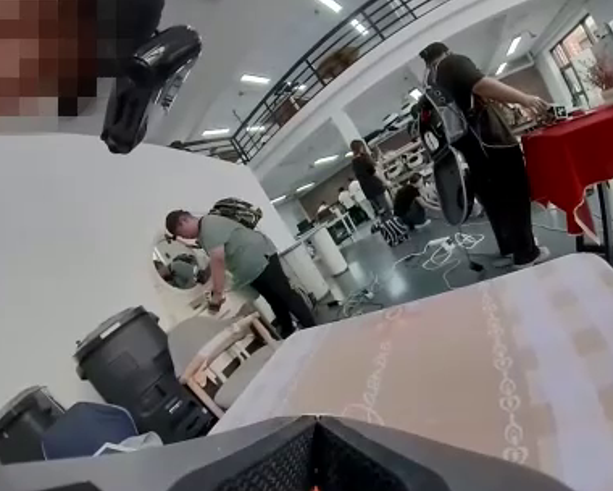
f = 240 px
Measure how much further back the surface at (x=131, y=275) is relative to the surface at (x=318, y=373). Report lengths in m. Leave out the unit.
1.57
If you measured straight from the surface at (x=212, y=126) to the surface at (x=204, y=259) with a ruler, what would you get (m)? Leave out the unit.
4.94
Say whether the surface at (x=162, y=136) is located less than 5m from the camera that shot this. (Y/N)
N.
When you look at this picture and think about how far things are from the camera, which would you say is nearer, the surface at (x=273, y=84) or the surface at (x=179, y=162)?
surface at (x=179, y=162)
